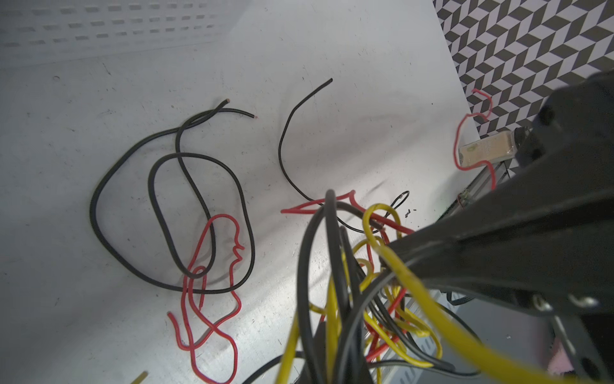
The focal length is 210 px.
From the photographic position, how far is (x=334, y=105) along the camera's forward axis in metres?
0.300

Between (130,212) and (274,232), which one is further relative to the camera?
(274,232)

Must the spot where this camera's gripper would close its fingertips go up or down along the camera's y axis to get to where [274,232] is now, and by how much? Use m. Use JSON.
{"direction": "up", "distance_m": 0.026}

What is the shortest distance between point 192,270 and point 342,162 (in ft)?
0.680

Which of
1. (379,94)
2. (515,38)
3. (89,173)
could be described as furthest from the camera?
(515,38)

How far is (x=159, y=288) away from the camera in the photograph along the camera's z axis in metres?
0.173

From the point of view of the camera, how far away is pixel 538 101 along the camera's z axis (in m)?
0.461

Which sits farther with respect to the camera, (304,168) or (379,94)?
(379,94)

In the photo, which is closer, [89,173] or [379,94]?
[89,173]

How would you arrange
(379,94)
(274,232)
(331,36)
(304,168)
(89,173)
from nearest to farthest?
(89,173)
(274,232)
(304,168)
(331,36)
(379,94)

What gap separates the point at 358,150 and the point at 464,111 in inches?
13.53

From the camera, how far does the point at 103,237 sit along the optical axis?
15.8cm

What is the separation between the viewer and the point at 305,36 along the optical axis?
286 millimetres

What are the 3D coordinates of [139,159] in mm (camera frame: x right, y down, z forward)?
(-155, -37, 176)

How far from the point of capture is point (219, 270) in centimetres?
19.8

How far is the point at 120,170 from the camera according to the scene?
168mm

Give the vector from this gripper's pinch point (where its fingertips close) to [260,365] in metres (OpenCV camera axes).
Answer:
(-0.066, 0.090, 0.112)

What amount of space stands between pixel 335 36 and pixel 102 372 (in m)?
0.414

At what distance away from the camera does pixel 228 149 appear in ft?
0.708

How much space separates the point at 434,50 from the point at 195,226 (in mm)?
548

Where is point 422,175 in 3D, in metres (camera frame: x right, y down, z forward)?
(0.171, -0.056, 0.393)

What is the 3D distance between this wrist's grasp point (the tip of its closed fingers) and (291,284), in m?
0.148

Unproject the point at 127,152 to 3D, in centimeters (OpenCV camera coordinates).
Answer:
(-16.1, -4.1, 17.1)

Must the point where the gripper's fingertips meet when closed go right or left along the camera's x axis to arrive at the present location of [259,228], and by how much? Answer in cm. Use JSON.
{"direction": "left", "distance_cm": 7.1}

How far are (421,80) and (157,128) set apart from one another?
0.444 m

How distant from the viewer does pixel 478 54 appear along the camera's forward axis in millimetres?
500

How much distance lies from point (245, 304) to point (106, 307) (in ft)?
0.319
